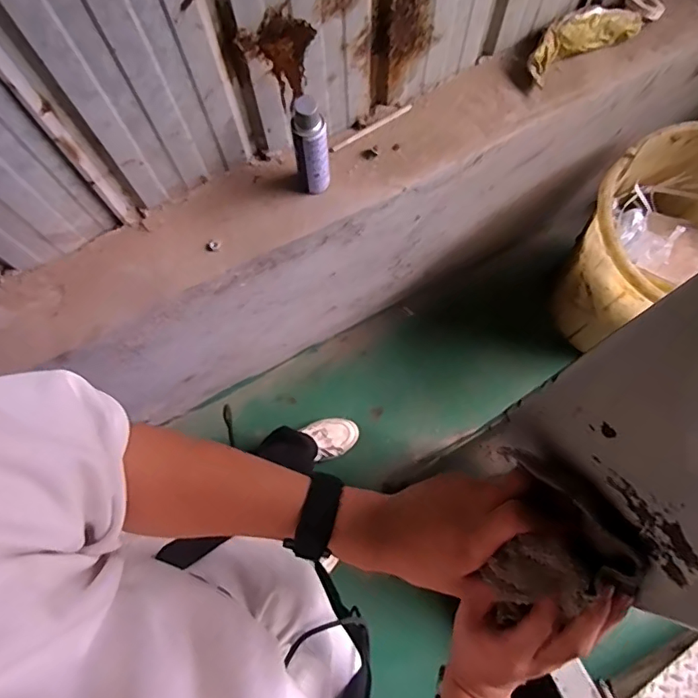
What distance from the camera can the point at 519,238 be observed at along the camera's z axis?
1.420 metres

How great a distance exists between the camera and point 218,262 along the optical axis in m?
0.864

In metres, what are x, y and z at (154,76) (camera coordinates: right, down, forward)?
(-0.246, -0.345, 0.661)

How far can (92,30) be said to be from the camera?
57.8 centimetres

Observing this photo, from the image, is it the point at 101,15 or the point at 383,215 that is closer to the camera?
the point at 101,15

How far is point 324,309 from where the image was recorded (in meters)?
1.239

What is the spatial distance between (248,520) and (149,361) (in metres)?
0.728

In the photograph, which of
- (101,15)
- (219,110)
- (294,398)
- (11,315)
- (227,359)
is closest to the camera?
(101,15)

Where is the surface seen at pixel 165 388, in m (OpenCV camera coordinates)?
(-0.414, 0.090, 1.185)

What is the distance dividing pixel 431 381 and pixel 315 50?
3.241 ft

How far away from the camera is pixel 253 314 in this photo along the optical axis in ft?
3.465

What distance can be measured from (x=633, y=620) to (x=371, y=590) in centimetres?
68.6

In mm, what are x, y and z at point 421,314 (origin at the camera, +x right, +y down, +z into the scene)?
(213, -102, 1542)

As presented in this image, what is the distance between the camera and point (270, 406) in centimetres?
146.6

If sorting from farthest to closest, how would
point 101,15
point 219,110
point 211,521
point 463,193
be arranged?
point 463,193
point 219,110
point 101,15
point 211,521

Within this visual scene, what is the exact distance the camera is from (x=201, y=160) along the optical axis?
2.753 ft

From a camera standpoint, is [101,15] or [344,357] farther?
[344,357]

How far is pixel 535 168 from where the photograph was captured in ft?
3.565

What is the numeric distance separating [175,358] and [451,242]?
68.2 centimetres

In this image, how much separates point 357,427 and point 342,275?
49.8cm

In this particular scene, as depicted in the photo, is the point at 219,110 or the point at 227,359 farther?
the point at 227,359

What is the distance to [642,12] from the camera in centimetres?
94.4

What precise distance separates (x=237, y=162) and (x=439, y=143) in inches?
13.74
